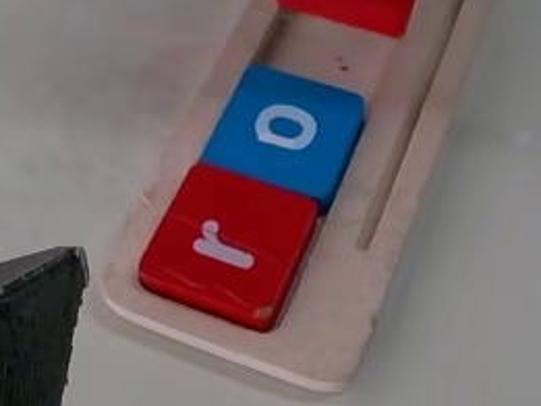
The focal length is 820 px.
Between point x=251, y=17 and the wooden tray near x=409, y=195, which is nearer the lens?
The wooden tray near x=409, y=195
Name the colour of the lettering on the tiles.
White or very pale
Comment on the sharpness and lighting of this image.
The image is a little soft and grainy, with dim, muted lighting.
How far does the camera sit from point x=202, y=63, in cm?
Around 22.0 cm
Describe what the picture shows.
A pale wooden tray on a light surface holds red and blue tiles, two of them marked with pale letters, with a dark gripper tip at the left edge.
